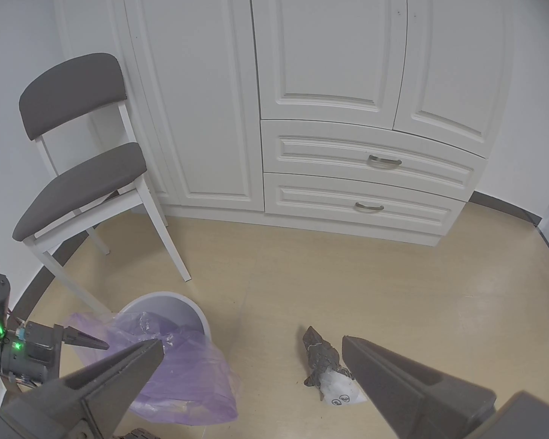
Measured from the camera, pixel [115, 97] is 48 cm away.
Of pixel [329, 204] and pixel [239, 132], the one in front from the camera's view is pixel [239, 132].
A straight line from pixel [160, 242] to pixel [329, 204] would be 74 cm long.
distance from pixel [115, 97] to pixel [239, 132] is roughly 46 cm
